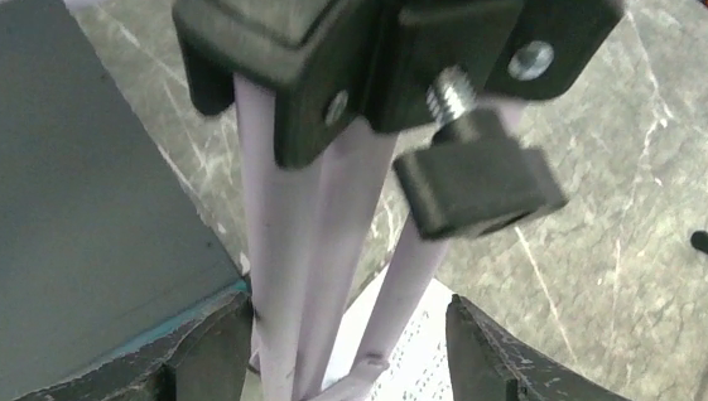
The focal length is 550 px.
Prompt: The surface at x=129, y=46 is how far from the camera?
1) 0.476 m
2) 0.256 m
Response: 1

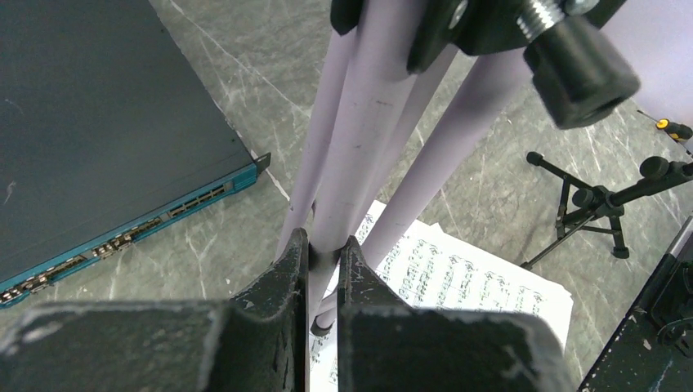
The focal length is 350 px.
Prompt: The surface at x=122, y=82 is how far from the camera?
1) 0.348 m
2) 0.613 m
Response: 1

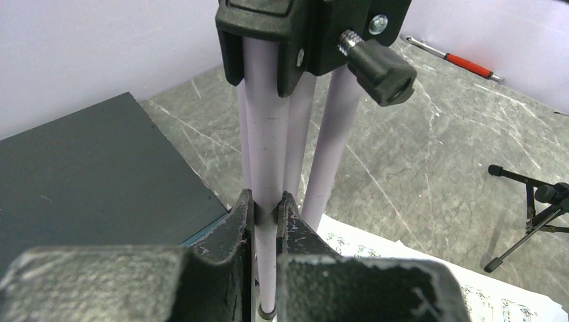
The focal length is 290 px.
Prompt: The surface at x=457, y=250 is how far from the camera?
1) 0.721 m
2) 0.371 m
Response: 2

